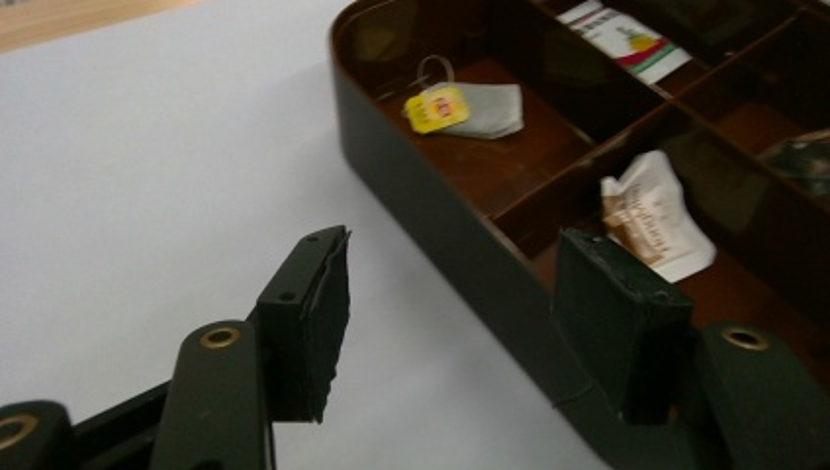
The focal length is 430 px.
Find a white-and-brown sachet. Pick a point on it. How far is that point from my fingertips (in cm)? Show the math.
Where the fingertips would meet: pixel (451, 263), depth ~ 11.4 cm
White-and-brown sachet: pixel (656, 214), depth ~ 21.0 cm
Ahead = object depth - fingertip depth = 21.0 - 11.4 = 9.6 cm
Right of the fingertips ~ 11.0 cm
Down from the fingertips ~ -1.8 cm
Distance = sqrt(ahead**2 + right**2 + down**2) = sqrt(9.6**2 + 11.0**2 + (-1.8)**2) = 14.7 cm
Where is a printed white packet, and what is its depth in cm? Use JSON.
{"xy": [627, 38], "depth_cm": 28.7}
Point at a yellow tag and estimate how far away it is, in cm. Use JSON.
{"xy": [437, 108], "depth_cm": 24.4}
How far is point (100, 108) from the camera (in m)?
0.24
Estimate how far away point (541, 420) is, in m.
0.17
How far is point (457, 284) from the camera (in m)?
0.19
